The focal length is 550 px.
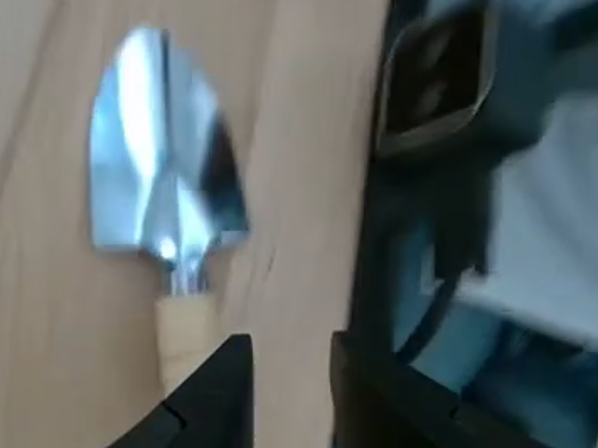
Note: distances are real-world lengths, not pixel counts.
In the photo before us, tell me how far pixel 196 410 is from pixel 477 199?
0.425ft

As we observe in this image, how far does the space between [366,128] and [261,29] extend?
5.1 centimetres

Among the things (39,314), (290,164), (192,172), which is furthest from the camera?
(290,164)

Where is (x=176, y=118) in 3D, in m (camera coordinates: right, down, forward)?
(-0.038, -0.032, 0.167)

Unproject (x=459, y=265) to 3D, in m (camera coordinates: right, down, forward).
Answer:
(0.050, 0.013, 0.180)

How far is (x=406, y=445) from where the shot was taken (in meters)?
0.069

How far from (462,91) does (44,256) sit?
127mm

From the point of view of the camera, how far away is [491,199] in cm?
17.7

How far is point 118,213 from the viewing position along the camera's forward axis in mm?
153

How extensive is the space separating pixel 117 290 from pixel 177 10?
9.3 centimetres

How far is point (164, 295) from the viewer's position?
0.512 feet

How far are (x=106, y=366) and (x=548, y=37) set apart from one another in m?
0.161

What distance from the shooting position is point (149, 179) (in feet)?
0.522

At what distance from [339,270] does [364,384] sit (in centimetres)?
10.5

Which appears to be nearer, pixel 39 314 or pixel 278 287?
pixel 39 314

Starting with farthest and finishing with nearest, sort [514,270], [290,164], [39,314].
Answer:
[514,270] → [290,164] → [39,314]

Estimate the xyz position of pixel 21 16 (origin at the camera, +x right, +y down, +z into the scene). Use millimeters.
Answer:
(-80, -60, 152)

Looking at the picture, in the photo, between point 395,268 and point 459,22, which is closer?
point 459,22

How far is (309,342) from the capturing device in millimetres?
177

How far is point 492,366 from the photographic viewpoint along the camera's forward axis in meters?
0.209

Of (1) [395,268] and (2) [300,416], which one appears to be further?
(1) [395,268]

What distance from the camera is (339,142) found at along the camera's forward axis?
0.198 metres

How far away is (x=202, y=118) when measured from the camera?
172mm
